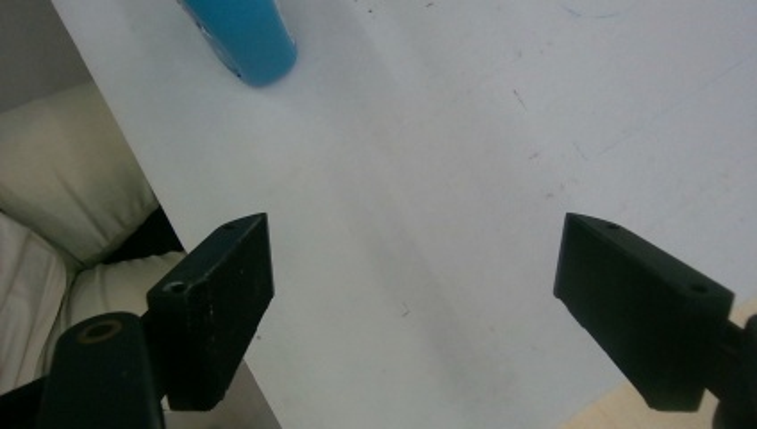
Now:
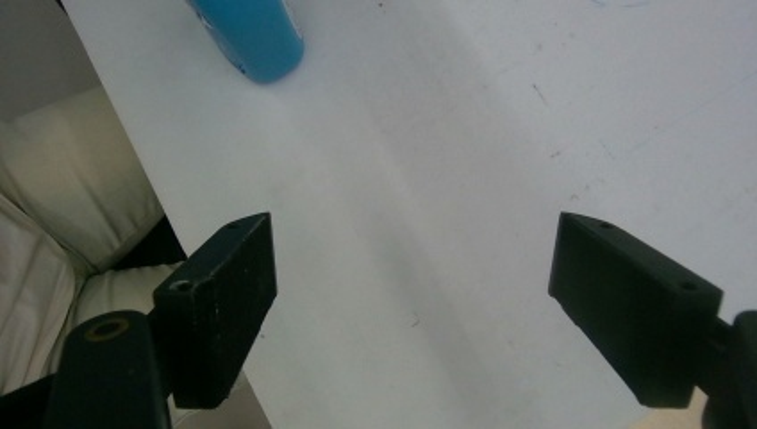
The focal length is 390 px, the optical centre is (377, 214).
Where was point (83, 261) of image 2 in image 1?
[71, 259]
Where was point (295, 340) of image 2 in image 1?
[293, 331]
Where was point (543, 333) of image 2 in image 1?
[522, 320]
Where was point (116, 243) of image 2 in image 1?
[104, 242]
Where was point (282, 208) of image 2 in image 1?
[279, 207]
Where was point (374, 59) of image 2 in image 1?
[364, 64]
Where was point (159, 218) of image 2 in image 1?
[146, 217]
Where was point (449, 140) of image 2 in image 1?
[435, 142]
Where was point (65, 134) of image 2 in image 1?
[50, 131]
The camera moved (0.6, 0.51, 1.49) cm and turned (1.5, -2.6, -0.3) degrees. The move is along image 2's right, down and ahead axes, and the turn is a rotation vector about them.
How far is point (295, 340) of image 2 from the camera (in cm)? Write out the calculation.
Same point in image 1: (293, 331)
Lens distortion: small
Without the rotation = (293, 331) rotated by (-1.5, 2.6, 0.3) degrees = (310, 341)
Parallax in x = 310 − 295 = 15 px
Pixels from centre = 310 − 377 = -67 px
Depth = (focal length × move right − pixels from centre × move ahead) / parallax = (390 × 0.6 − (-67) × 1.49) / 15 = (234 − (-99.83)) / 15 = 333.83 / 15 = 22.3 cm
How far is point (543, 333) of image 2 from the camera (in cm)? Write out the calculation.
Same point in image 1: (522, 320)
Lens distortion: small
Without the rotation = (522, 320) rotated by (-1.5, 2.6, 0.3) degrees = (543, 334)
Parallax in y = 334 − 333 = 1 px, too small to triangulate
Estimated depth ≈ 21.6 cm
